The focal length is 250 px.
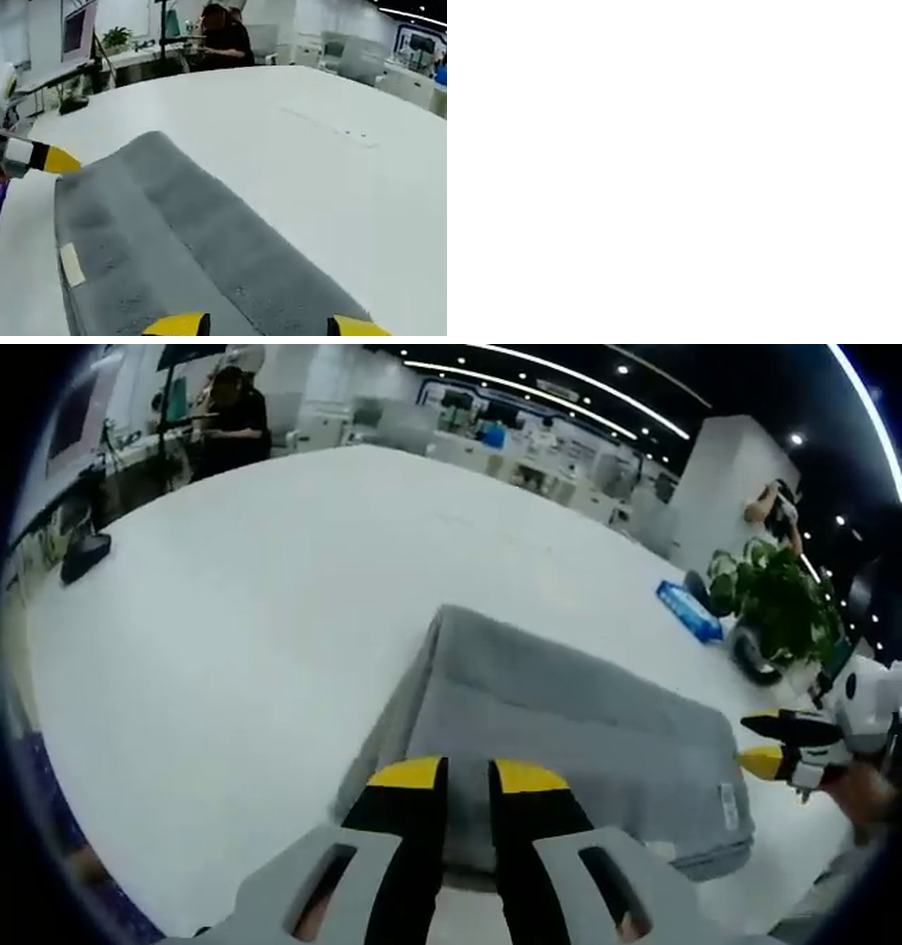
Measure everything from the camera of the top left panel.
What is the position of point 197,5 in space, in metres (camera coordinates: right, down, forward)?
(-0.546, -2.785, 3.657)

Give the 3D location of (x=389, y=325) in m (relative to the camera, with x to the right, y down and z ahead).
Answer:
(0.118, 0.113, 0.126)

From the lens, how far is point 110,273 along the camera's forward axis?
172 millimetres

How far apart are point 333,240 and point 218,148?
21.5cm

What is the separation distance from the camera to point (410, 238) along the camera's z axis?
199 mm

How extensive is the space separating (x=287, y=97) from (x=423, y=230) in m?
0.490

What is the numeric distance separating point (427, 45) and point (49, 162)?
20.750ft

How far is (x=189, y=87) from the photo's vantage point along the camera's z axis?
0.716 metres

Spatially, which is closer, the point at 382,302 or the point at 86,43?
the point at 382,302

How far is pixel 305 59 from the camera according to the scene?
2913 mm

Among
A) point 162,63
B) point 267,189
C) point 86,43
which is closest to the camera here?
point 267,189

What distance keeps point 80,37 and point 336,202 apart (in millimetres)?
944

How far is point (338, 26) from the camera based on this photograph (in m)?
4.727

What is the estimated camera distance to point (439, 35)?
151.32 inches

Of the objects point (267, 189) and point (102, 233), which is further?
point (267, 189)

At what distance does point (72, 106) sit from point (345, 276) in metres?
0.757

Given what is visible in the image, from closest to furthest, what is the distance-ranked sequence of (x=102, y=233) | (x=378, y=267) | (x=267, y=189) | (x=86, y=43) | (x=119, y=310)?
(x=119, y=310) → (x=378, y=267) → (x=102, y=233) → (x=267, y=189) → (x=86, y=43)

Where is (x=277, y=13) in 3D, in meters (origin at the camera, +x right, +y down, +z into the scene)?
(0.762, -2.565, 3.515)

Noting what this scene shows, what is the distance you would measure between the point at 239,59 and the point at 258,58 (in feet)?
0.756

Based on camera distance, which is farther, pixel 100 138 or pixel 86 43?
pixel 86 43

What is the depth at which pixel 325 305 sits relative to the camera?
0.145 metres

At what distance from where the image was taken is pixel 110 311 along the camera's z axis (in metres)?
0.144

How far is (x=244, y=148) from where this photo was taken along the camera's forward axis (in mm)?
366
